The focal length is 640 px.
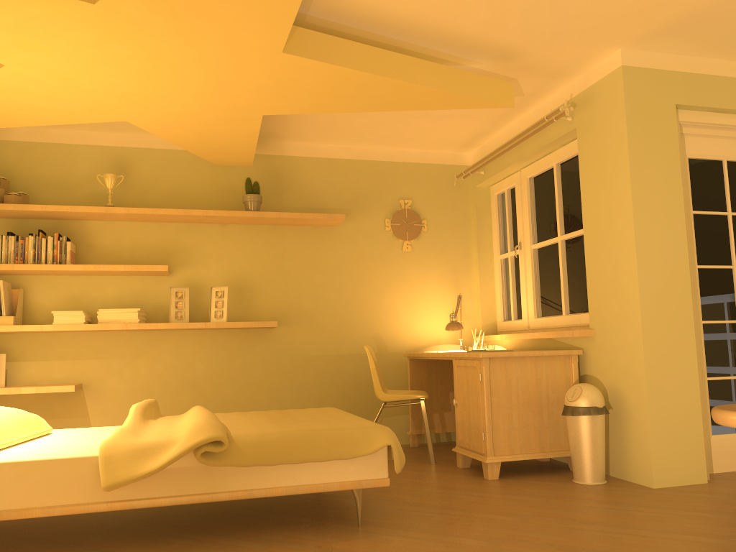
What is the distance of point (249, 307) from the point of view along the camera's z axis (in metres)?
4.84

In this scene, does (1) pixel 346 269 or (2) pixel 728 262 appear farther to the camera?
(1) pixel 346 269

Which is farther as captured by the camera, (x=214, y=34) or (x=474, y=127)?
(x=474, y=127)

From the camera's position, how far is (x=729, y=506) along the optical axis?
2.92 m

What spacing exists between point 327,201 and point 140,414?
2494 millimetres

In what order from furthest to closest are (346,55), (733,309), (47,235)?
(47,235)
(733,309)
(346,55)

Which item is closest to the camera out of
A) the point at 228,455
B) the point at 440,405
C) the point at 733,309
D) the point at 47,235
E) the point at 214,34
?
the point at 228,455

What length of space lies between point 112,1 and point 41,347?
9.12 feet

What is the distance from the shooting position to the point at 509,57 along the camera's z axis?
3.65 metres

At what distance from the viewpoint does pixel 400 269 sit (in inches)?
205

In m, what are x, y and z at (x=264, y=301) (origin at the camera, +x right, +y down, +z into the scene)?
(-0.79, 0.20, 4.87)

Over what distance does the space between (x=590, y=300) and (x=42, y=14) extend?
3.18 meters

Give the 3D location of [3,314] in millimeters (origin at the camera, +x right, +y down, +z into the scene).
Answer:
(-2373, 250, 4147)

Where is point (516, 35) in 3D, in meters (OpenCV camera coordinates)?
(0.79, -1.28, 3.40)

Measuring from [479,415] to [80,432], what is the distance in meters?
2.16

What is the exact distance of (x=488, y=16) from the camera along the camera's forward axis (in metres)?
3.20

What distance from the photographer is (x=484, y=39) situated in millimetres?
3432

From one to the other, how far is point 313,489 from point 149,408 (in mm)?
1155

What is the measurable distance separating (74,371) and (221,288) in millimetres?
1160

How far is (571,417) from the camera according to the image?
352cm

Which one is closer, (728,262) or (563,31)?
(563,31)

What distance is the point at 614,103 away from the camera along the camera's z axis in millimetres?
3623

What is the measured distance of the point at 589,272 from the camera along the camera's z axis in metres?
3.85
